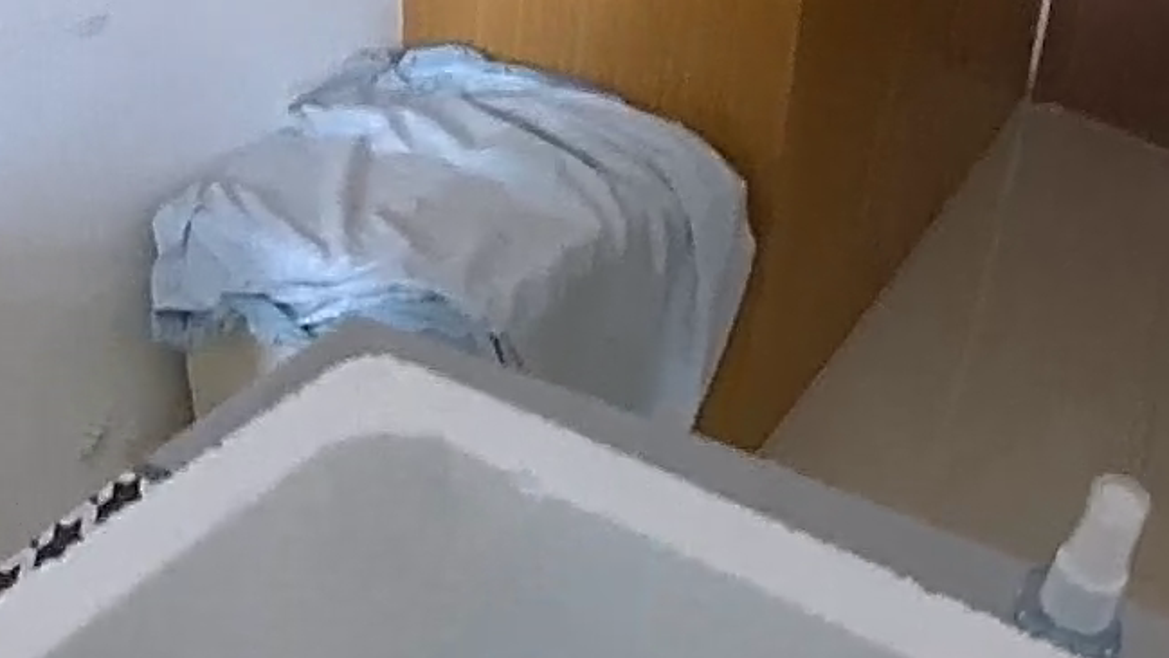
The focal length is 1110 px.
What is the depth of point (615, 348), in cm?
123.1
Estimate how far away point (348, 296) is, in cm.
110.0
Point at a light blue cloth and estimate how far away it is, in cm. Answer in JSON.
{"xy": [465, 199], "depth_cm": 119.7}
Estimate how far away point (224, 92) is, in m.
1.278
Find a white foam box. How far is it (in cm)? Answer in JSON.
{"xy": [404, 574], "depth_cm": 22.3}
